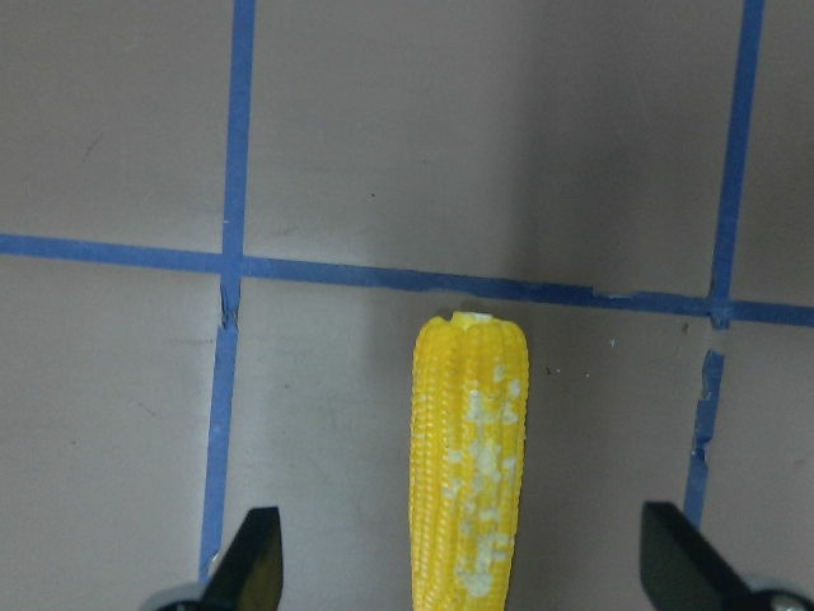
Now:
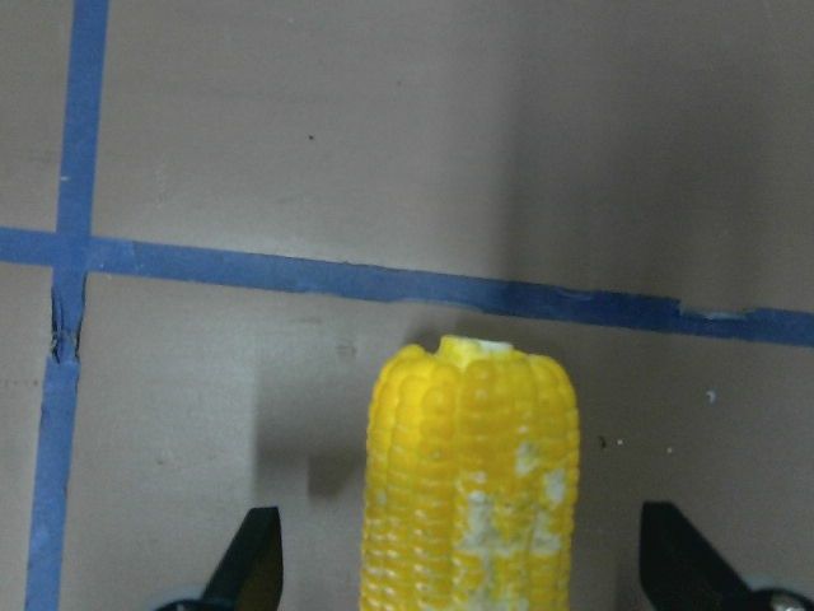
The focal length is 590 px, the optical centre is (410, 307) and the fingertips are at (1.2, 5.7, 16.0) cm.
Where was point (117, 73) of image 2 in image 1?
[256, 158]
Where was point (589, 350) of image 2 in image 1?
[539, 317]
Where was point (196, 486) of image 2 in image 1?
[308, 400]
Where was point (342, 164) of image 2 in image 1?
[392, 211]
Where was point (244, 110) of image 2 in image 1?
[333, 179]
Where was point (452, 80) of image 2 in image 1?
[456, 160]
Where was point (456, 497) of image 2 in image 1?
[463, 393]
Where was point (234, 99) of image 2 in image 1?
[326, 173]
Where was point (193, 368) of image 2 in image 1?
[307, 331]
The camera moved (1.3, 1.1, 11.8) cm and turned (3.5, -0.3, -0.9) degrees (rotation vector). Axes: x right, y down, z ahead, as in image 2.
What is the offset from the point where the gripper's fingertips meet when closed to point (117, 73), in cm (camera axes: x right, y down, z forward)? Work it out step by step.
In image 1: (256, 158)
Lens distortion: small
Without the rotation = (256, 158) rotated by (-3.5, 0.3, 0.9) degrees = (263, 194)
Disparity in x = 263 - 117 = 146 px
Pixels from centre = 263 - 410 = -147 px
Depth = (focal length * move right - pixels from centre * move ahead) / disparity = (590 * 1.3 - (-147) * 11.8) / 146 = (767 - (-1734.6)) / 146 = 2501.6 / 146 = 17.1 cm
Right of the camera = (x - centre x) * depth / focal length = (117 - 410) * 17.1 / 590 = -8.5 cm
Down from the camera = (y - centre y) * depth / focal length = (73 - 307) * 17.1 / 590 = -6.8 cm
From the fingertips = (right, down, depth) - fingertips = (-8.5, -6.8, 17.1) - (1.2, 5.7, 16.0) = (-9.7, -12.5, 1.1) cm
Between the fingers? no
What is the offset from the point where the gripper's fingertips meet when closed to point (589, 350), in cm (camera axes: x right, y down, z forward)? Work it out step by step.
In image 1: (539, 317)
Lens distortion: small
Without the rotation = (539, 317) rotated by (-3.5, 0.3, 0.9) degrees = (542, 355)
Disparity in x = 542 - 589 = -47 px
Pixels from centre = 542 - 410 = 132 px
Depth = (focal length * move right - pixels from centre * move ahead) / disparity = (590 * 1.3 - 132 * 11.8) / (-47) = (767 - 1557.6) / (-47) = -790.6 / (-47) = 16.8 cm
Right of the camera = (x - centre x) * depth / focal length = (589 - 410) * 16.8 / 590 = 5.1 cm
Down from the camera = (y - centre y) * depth / focal length = (350 - 307) * 16.8 / 590 = 1.2 cm
From the fingertips = (right, down, depth) - fingertips = (5.1, 1.2, 16.8) - (1.2, 5.7, 16.0) = (3.9, -4.5, 0.8) cm
Between the fingers? no
